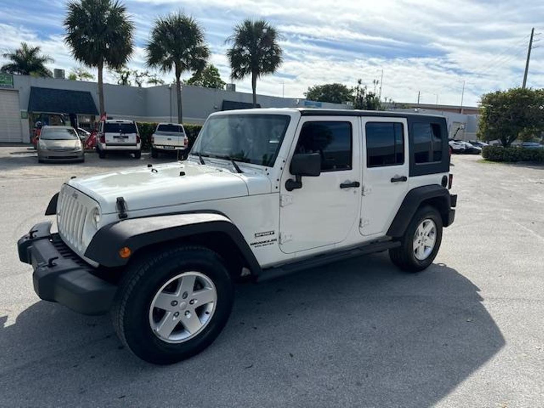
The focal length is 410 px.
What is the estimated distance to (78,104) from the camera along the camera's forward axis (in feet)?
101

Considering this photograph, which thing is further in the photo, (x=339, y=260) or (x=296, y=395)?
(x=339, y=260)

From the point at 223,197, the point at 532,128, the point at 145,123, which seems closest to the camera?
the point at 223,197

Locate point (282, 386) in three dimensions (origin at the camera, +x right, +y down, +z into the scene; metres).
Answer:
(0.07, 1.26, 2.80)

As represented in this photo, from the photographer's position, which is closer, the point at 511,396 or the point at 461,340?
the point at 511,396

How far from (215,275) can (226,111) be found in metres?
2.20

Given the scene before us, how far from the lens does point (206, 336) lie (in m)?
3.13

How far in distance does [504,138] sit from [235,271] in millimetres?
30668

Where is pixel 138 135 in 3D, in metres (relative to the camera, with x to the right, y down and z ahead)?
(-6.18, -3.14, 18.70)

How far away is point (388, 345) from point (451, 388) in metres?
0.61

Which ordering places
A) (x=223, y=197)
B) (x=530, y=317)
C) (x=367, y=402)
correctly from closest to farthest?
(x=367, y=402), (x=223, y=197), (x=530, y=317)

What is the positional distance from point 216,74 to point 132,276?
5639 centimetres

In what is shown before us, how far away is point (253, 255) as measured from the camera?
333cm

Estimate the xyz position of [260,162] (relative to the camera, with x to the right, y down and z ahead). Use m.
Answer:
(-0.11, -0.37, 3.66)

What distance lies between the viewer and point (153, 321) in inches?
116

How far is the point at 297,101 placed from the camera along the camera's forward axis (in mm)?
31000

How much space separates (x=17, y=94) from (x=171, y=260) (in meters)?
33.2

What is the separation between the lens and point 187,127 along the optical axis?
23766 mm

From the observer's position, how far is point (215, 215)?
3096 millimetres

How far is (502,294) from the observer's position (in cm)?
452

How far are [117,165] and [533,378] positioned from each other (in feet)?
52.3

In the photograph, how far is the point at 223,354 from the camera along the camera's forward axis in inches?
124

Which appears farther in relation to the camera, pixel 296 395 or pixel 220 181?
pixel 220 181
